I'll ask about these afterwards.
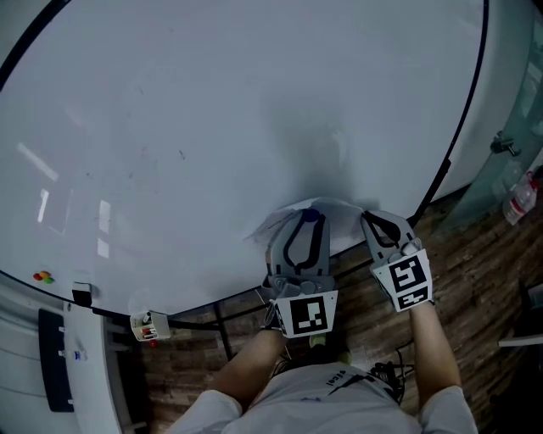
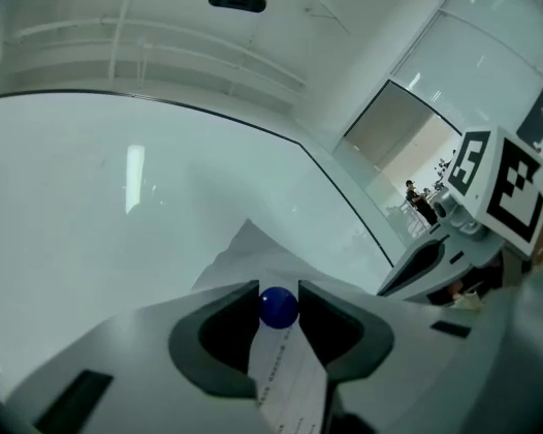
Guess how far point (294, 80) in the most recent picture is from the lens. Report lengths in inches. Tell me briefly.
About 67 inches.
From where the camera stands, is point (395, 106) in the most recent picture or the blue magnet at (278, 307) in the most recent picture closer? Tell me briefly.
That's the blue magnet at (278, 307) in the most recent picture.
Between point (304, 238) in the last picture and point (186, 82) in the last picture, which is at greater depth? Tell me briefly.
That would be point (186, 82) in the last picture.
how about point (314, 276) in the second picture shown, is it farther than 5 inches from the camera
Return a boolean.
True
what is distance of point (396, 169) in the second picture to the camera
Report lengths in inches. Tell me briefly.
Its depth is about 59 inches.
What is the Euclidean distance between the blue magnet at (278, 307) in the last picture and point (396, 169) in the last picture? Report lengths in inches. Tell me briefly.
84 inches
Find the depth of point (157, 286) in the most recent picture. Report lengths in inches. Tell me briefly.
It's about 4 inches away.
